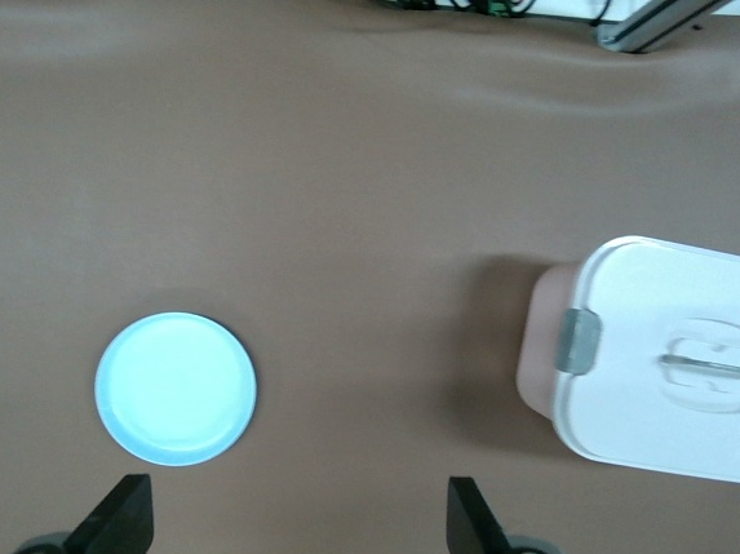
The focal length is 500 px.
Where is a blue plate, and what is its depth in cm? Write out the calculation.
Location: (176, 384)
Opposite edges: (96, 389), (256, 389)
Span in the image = 256 - 96 = 160 px
Physical span: about 18.9 cm
Distance from the camera = focal length * physical span / span in the image = 500 * 18.9 / 160 = 59.1 cm
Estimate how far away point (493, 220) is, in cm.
64.8
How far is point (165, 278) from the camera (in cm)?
60.6
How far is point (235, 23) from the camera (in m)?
0.60
